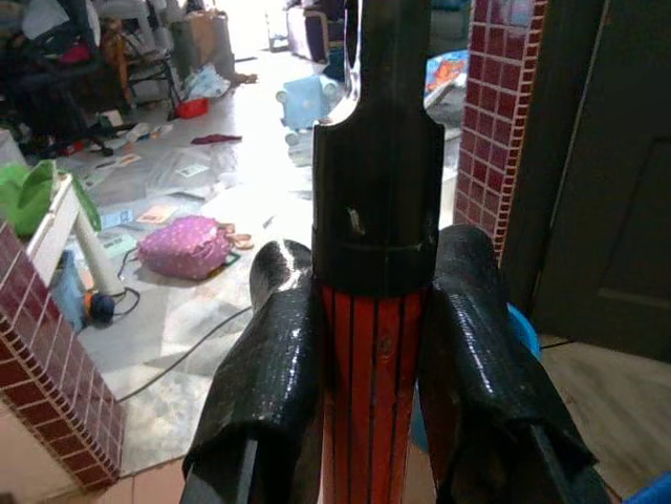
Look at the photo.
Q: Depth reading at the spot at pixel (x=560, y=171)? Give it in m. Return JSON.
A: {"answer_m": 0.853}
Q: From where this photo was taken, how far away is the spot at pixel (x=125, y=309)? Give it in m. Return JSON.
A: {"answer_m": 1.276}
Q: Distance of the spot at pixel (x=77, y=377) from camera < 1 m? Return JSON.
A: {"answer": true}
